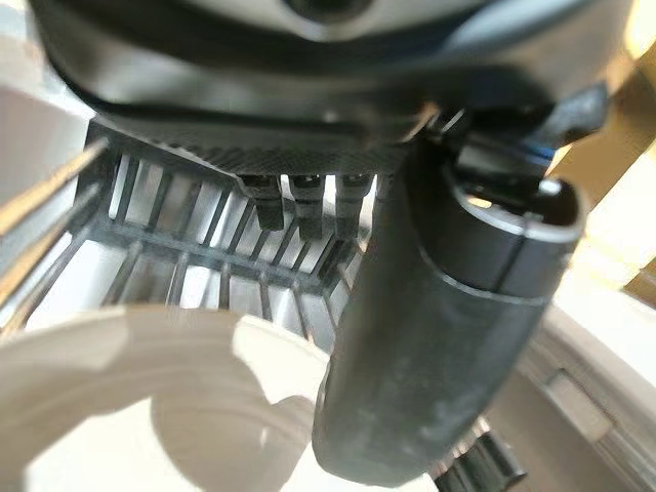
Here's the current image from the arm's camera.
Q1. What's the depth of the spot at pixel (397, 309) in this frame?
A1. Maybe 2.4 inches.

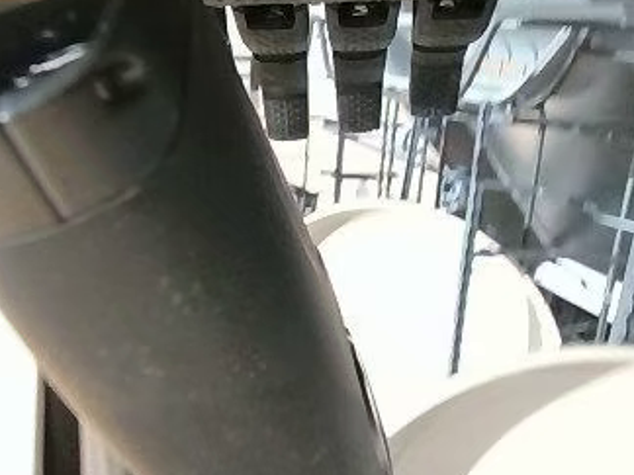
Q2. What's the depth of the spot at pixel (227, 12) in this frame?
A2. Maybe 4.7 inches.

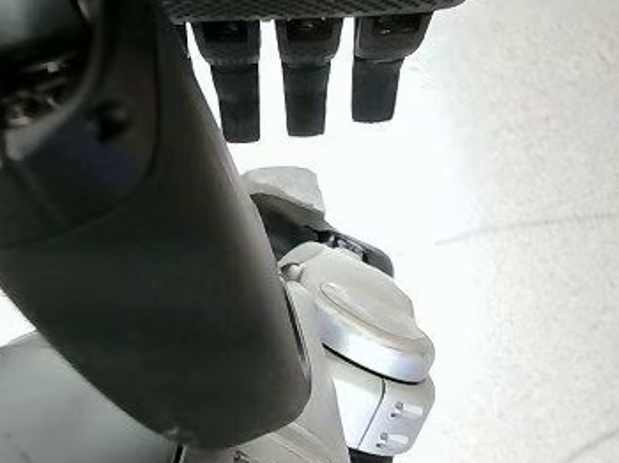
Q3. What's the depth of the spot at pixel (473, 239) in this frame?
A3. Maybe 26.5 inches.

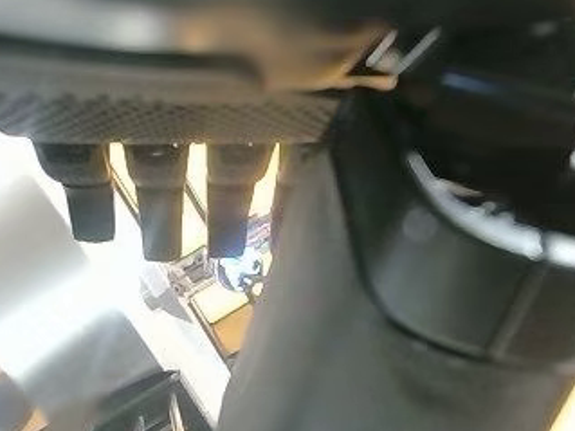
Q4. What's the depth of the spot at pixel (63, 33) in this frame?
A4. Maybe 2.0 inches.

